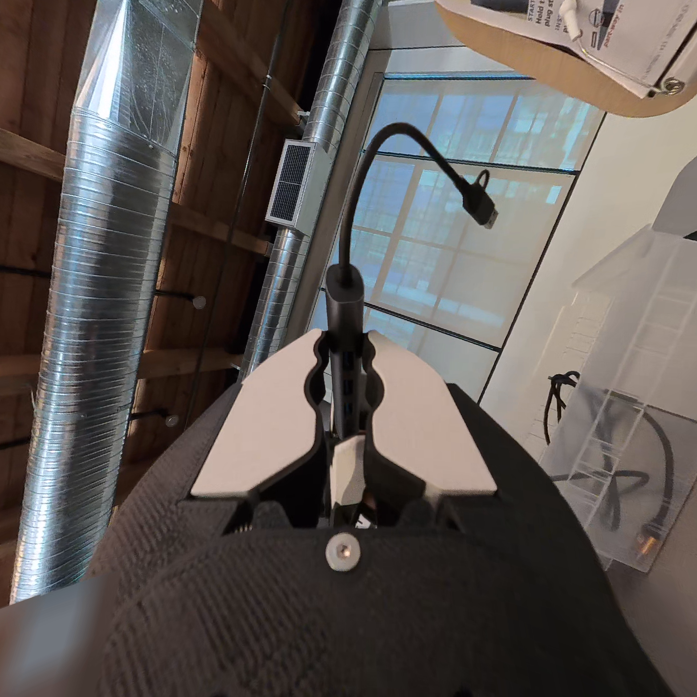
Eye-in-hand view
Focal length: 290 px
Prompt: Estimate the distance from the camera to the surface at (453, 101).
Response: 2.78 metres

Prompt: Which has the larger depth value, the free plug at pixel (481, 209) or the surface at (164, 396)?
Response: The surface at (164, 396)

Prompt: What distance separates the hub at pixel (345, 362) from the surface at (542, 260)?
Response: 2.94 metres

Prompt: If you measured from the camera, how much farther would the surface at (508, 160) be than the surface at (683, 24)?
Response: 2.44 metres

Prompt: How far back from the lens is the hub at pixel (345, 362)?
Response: 0.13 metres

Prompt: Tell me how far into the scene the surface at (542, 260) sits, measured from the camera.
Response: 2.46 metres

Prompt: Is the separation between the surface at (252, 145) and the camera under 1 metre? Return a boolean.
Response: False

